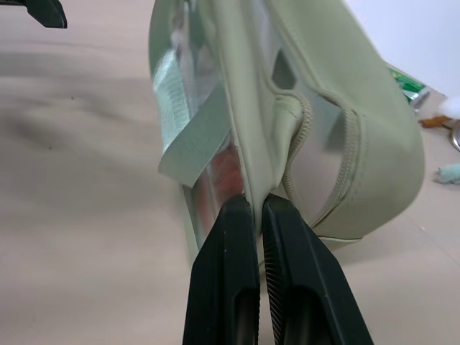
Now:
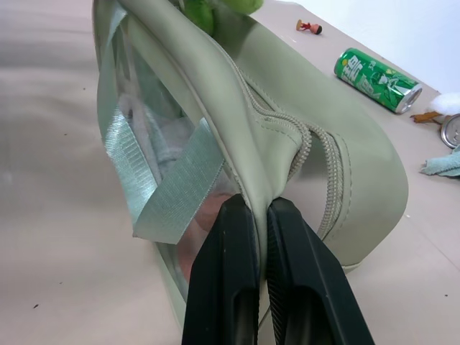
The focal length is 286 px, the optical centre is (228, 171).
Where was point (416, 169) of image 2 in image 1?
[428, 176]
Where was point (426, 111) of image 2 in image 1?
[435, 115]
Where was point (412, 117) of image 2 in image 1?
[420, 122]
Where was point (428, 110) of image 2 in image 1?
[437, 114]
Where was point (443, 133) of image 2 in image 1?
[454, 138]
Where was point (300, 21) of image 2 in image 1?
hidden
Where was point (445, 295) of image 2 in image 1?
out of view
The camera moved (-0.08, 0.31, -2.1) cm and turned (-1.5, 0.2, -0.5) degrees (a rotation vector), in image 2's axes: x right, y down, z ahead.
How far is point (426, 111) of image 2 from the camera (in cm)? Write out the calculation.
In image 1: (435, 115)
Lens distortion: small
With the camera's turn undone = (435, 115) rotated by (1.5, -0.2, 0.5) degrees = (435, 109)
Parallax in x = 435 - 426 = 9 px, too small to triangulate
Depth ~ 49.1 cm
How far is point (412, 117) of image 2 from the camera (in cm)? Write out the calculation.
In image 1: (420, 122)
Lens distortion: small
With the camera's turn undone = (420, 122) rotated by (1.5, -0.2, 0.5) degrees = (420, 116)
Parallax in x = 420 - 412 = 8 px, too small to triangulate
Depth ~ 47.4 cm
